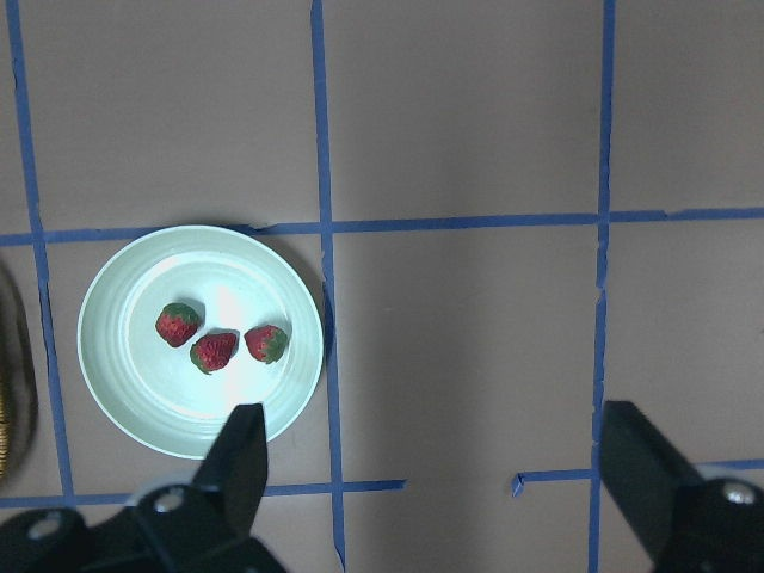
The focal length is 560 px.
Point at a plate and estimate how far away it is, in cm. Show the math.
Position in the image: (142, 394)
Edge pixels: (82, 371), (315, 308)
Size in pixels = sqrt((315 - 82)^2 + (371 - 308)^2) = 241 px
Real size ≈ 19.6 cm
Distance from the camera = focal length * real size / size in pixels = 560 * 19.6 / 241 = 45.5 cm
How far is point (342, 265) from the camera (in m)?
0.476
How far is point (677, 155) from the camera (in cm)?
47.7
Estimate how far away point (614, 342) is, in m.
0.496
